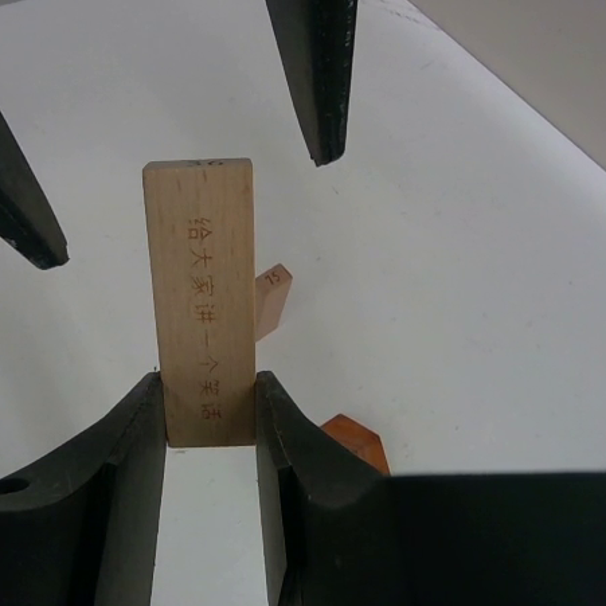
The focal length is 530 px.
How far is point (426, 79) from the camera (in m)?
0.585
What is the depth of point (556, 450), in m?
0.387
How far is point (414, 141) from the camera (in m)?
0.534
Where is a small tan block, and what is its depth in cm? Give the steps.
Position in the image: (360, 440)
Edge pixels: (330, 420), (386, 458)
Size in the image = √((386 − 330)² + (458 − 420)²) = 68 px
Actual size ≈ 4.4 cm
Depth = focal length × actual size ÷ size in the image = 530 × 4.4 ÷ 68 = 34.3 cm
